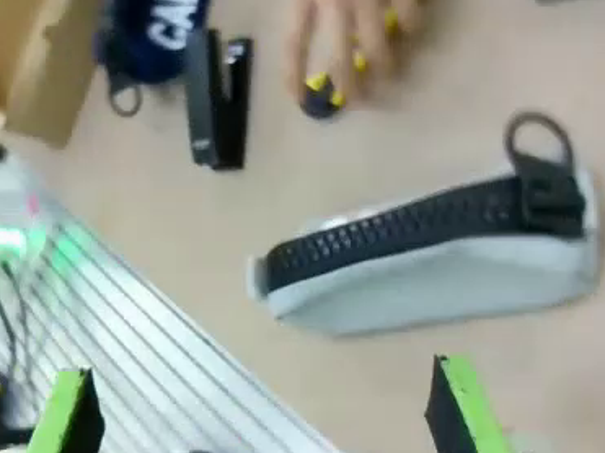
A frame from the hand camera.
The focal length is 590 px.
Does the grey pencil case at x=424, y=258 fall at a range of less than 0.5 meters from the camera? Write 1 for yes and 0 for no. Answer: 1
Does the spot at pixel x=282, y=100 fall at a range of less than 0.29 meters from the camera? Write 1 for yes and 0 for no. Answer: 0
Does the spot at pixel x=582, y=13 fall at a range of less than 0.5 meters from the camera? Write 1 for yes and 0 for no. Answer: 1
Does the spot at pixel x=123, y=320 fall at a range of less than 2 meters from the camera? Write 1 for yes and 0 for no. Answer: 1
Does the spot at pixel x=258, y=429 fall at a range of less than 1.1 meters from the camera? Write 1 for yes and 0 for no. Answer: 1
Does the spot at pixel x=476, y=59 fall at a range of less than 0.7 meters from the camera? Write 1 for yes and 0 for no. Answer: 1
